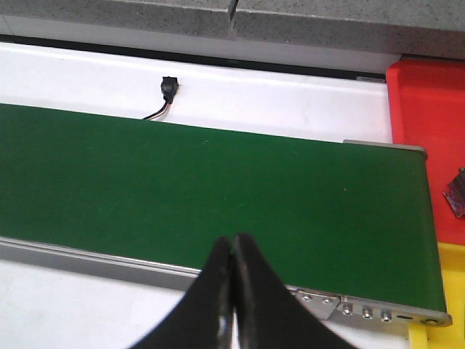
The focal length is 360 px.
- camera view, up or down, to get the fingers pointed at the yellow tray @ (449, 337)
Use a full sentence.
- To aim directly at the yellow tray, the end effector must shift, in its own camera frame, down.
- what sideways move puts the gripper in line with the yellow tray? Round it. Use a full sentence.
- Measured sideways from the fingers, the position of the yellow tray is 0.19 m right.
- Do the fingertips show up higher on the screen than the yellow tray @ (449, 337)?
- Yes.
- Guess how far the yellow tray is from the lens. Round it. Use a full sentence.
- In camera coordinates, the yellow tray has a depth of 0.31 m.
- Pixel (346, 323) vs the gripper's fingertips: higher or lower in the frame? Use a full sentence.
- Pixel (346, 323) is lower in the frame.
